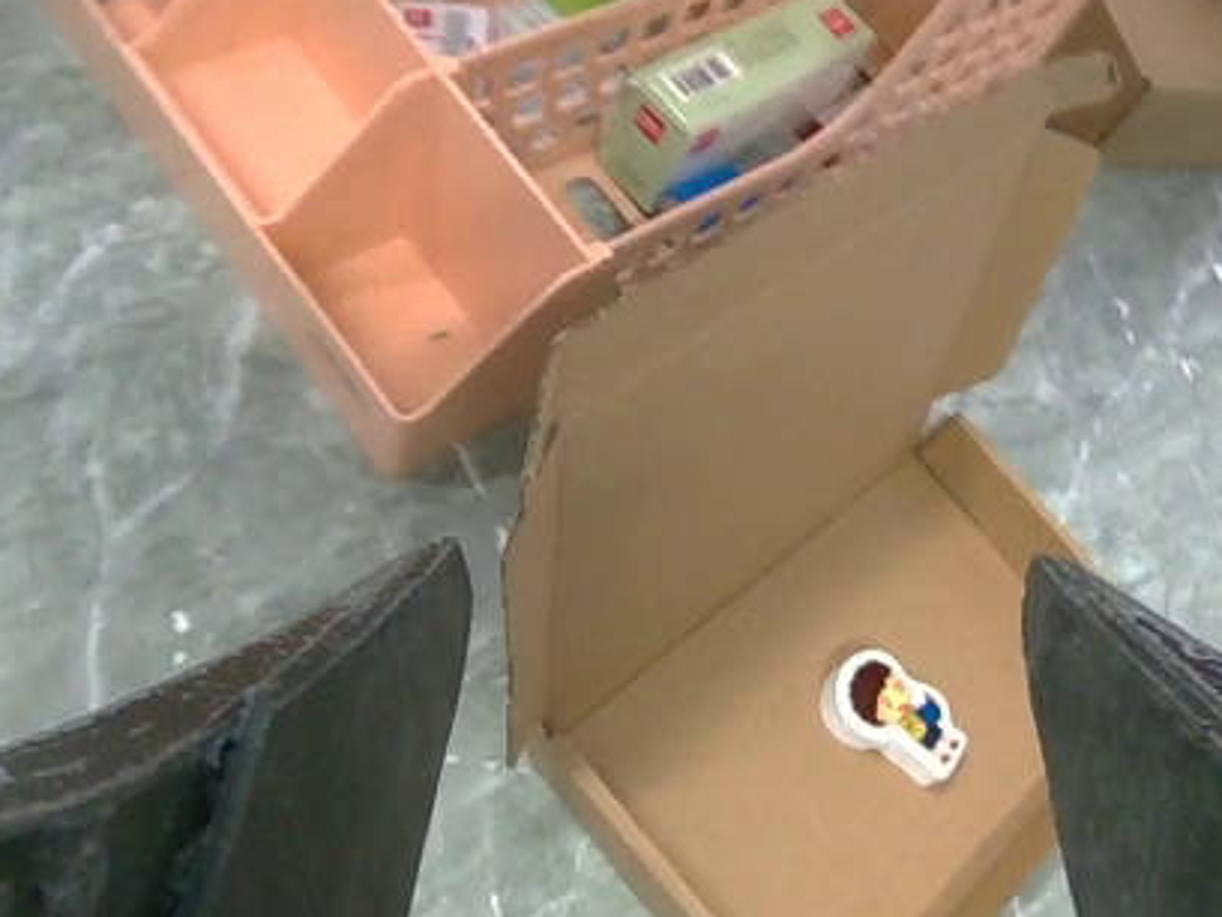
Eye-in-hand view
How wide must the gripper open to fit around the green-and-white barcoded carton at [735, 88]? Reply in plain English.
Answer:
My estimate is 4 cm.
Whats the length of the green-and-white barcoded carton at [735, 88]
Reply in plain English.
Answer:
Around 12 cm long.
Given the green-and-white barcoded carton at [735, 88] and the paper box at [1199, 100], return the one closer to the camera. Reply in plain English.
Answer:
Should be the green-and-white barcoded carton.
